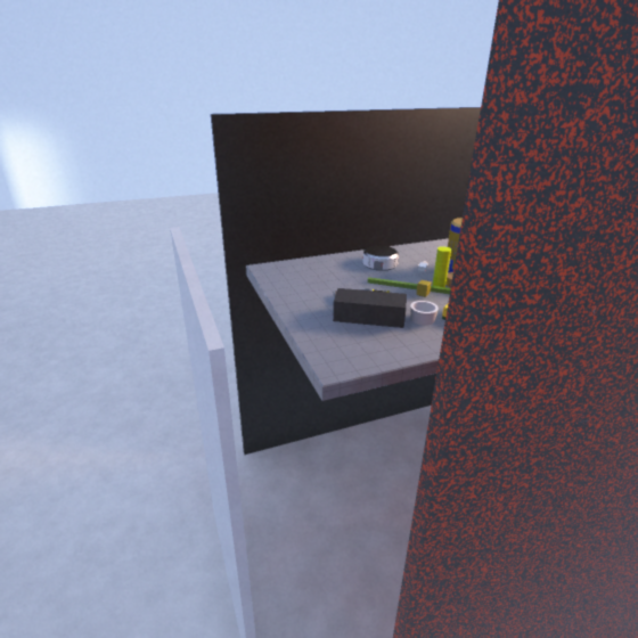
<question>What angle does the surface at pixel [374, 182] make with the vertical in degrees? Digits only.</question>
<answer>0</answer>
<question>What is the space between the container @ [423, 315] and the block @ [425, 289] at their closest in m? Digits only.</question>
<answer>0.071</answer>
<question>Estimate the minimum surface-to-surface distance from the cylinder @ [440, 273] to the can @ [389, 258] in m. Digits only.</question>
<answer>0.114</answer>
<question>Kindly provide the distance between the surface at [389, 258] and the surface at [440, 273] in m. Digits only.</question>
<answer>0.140</answer>
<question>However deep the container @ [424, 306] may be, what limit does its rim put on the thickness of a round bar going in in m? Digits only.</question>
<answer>0.042</answer>
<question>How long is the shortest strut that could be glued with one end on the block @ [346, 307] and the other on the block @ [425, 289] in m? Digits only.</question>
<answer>0.089</answer>
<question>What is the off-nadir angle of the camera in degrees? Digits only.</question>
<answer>61</answer>
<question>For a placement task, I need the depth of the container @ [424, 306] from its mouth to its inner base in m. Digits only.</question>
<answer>0.021</answer>
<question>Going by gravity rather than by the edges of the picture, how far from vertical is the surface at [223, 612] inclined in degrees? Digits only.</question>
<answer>90</answer>
